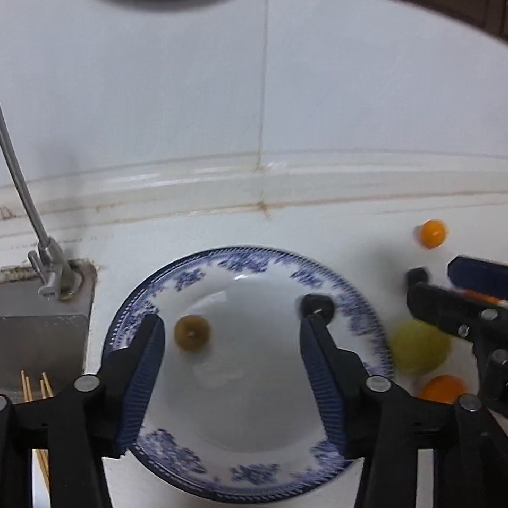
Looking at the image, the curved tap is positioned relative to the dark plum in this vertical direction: up.
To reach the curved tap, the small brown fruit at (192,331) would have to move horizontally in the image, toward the left.
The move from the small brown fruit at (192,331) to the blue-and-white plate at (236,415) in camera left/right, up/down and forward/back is 31 millimeters to the right, 54 millimeters down and 26 millimeters back.
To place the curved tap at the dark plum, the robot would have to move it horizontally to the right in the image.
